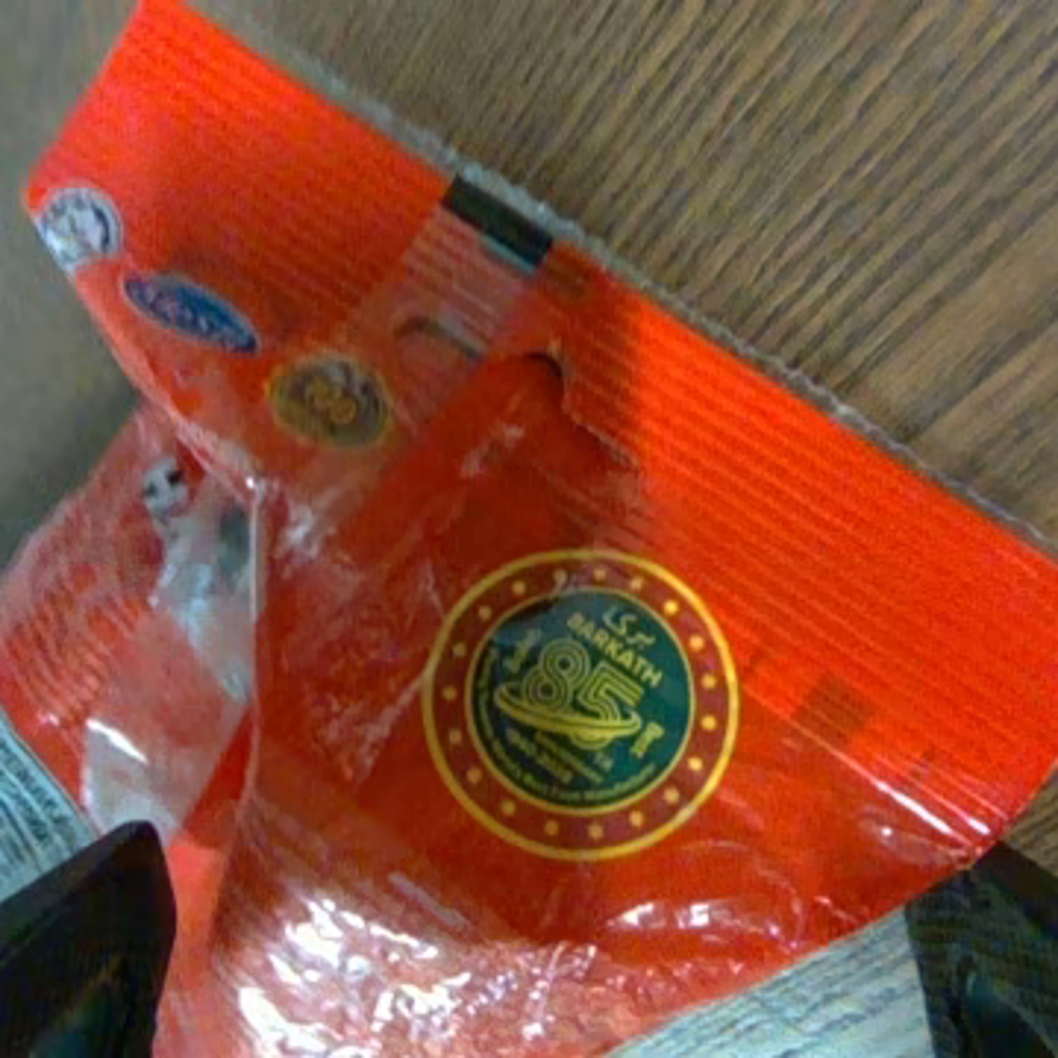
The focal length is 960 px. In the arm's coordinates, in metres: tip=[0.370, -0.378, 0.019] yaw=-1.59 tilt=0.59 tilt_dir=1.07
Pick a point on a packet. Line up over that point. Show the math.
Packet: pixel (680, 677)
Going straight down, the gripper lands at: (539, 864)
Gap right in the picture ~ 0.012 m
Gap up in the picture ~ 0.020 m
Picture right, in the arm's axes = (cos(yaw), sin(yaw)) = (cos(-1.59), sin(-1.59)) = (-0.019, -1.000)
Picture up, in the arm's axes = (-sin(yaw), cos(yaw)) = (1.000, -0.019)
Move = gap right * picture right + gap up * picture up = 0.012 * (-0.019, -1.000) + 0.020 * (1.000, -0.019) = (0.020, -0.012) m
Target = tip + move = (0.370, -0.378) + (0.020, -0.012) = (0.390, -0.390) m
Length of the move = sqrt(0.020**2 + (-0.012)**2) = 0.023 m
Already lined up (within 0.02 m)? 0.023 >= 0.02, so no
